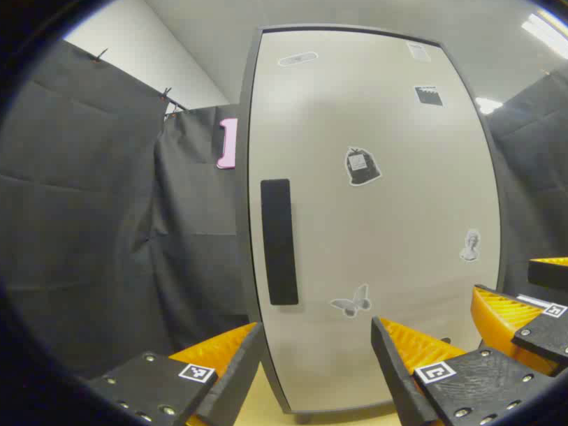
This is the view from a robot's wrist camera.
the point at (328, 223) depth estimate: 25.8 centimeters.
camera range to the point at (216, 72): 226.5 centimeters.
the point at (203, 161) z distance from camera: 116.7 centimeters.
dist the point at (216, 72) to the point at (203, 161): 208.0 centimeters.
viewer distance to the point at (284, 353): 25.7 centimeters.
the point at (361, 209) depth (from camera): 25.3 centimeters.
